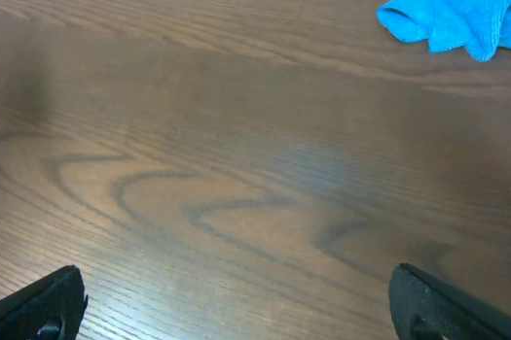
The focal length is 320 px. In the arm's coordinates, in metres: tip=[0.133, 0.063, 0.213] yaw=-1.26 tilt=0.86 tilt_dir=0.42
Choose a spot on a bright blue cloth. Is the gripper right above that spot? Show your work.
Bright blue cloth: at (478, 24)
Going straight down, the gripper lands at: (262, 308)
Offset right in the picture ≈ 0.257 m
Offset up in the picture ≈ 0.297 m
Picture right, in the arm's axes = (cos(yaw), sin(yaw)) = (cos(-1.26), sin(-1.26)) = (0.306, -0.952)
Picture up, in the arm's axes = (-sin(yaw), cos(yaw)) = (0.952, 0.306)
Move = offset right × picture right + offset up × picture up = 0.257 × (0.306, -0.952) + 0.297 × (0.952, 0.306) = (0.361, -0.154) m
Goal = tip + move = (0.133, 0.063) + (0.361, -0.154) = (0.494, -0.091) m
Length of the move = √(0.361² + (-0.154)²) = 0.392 m
Lined up (within 0.02 m)? 0.392 ≥ 0.02, so no
